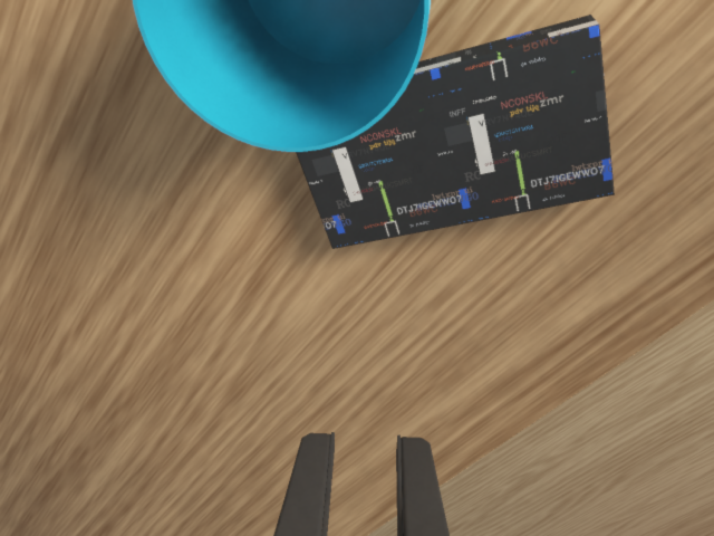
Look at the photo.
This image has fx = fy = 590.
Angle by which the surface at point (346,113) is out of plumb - 2°
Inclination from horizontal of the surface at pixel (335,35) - 0°
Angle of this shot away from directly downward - 35°
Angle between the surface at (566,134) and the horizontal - 0°
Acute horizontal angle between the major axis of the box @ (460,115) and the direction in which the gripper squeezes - 18°
